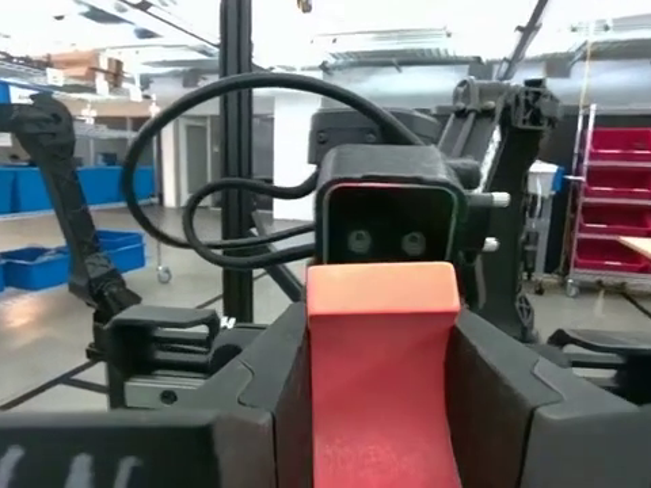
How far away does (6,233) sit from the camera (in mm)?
3185

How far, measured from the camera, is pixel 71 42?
356.9 cm

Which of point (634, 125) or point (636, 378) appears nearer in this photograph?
point (636, 378)

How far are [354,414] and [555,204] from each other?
12.930ft

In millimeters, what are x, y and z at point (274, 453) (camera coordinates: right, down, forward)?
(-7, 31, 64)

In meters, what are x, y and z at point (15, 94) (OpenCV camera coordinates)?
(-1.824, -0.882, 2.553)

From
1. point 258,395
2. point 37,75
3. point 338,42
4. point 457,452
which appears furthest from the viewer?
point 338,42

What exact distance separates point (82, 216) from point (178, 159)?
14.389 feet

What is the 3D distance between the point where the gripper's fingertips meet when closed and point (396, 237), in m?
0.047

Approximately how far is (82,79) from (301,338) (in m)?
3.789

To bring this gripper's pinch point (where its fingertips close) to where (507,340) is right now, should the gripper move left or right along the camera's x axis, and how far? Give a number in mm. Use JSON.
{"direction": "right", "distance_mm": 24}

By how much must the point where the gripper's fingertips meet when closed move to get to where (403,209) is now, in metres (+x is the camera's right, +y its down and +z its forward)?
(0.015, -0.030, 0.033)

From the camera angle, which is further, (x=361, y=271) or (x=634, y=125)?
(x=634, y=125)

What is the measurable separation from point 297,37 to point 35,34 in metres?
2.297

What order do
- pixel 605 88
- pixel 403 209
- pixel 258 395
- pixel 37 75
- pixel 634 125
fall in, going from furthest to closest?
pixel 605 88 > pixel 634 125 > pixel 37 75 > pixel 403 209 > pixel 258 395

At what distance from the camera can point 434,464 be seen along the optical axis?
0.292 feet

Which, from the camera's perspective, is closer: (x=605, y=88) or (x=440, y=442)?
(x=440, y=442)

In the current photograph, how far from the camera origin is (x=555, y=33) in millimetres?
3836

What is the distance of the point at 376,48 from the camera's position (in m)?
4.415

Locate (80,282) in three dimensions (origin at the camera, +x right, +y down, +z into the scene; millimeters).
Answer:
(-357, 56, 635)

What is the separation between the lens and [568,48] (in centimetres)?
395.4

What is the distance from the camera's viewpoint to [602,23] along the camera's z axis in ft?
12.030

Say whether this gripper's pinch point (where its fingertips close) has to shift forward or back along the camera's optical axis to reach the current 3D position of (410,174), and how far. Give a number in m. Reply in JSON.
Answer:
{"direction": "forward", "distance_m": 0.030}

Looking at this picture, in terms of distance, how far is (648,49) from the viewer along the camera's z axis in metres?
3.729

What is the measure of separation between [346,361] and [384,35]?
4787mm

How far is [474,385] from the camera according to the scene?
0.077 meters
